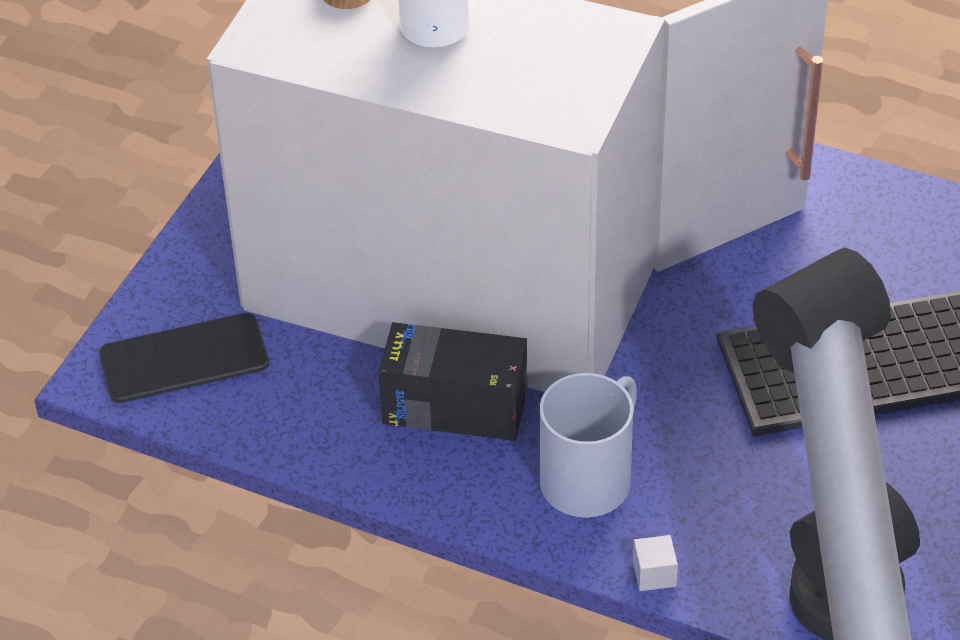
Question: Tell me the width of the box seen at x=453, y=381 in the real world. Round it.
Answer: 0.1 m

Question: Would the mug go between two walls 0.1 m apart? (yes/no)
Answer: Yes

